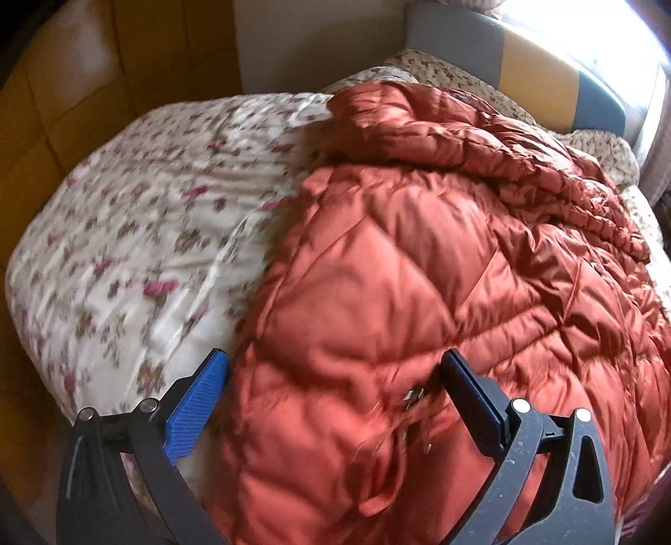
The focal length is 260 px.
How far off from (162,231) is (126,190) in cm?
15.6

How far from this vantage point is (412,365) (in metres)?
0.11

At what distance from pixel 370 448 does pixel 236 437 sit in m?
0.06

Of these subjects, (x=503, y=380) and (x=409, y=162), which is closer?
(x=503, y=380)

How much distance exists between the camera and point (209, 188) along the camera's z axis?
234 mm

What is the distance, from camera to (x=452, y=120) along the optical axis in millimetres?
236

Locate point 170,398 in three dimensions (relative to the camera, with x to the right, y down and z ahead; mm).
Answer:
(-55, 39, 67)

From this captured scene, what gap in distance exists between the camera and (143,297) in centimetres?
16.2

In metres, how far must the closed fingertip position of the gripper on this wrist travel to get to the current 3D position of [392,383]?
0.04

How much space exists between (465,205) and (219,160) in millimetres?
270

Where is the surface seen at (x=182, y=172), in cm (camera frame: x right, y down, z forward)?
(-19.0, -13.4, 26.1)

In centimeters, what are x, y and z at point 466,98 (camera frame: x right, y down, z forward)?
(17.1, -23.8, 24.5)

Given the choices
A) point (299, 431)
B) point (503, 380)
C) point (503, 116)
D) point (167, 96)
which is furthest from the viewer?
point (167, 96)

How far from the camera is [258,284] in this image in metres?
0.17

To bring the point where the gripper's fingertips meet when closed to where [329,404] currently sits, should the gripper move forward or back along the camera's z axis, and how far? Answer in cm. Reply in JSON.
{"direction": "back", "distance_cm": 3.3}

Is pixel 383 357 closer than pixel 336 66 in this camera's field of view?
Yes

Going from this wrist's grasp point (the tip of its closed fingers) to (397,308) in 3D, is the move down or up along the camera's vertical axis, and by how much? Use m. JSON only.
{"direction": "up", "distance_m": 0.021}

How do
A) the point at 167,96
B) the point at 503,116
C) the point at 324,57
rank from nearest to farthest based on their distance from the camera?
the point at 503,116 < the point at 167,96 < the point at 324,57

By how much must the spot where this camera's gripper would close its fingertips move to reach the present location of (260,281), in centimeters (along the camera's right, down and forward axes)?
(-5.0, -3.4, 3.9)

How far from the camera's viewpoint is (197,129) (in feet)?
1.09

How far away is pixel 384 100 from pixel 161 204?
266 mm

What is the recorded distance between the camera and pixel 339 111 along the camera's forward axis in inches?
9.52

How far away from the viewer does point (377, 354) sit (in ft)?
0.37

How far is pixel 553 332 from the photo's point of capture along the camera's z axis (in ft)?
0.40

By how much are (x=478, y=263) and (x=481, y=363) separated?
0.06m

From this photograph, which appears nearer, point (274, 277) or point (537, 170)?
point (274, 277)

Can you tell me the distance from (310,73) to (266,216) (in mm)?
1403
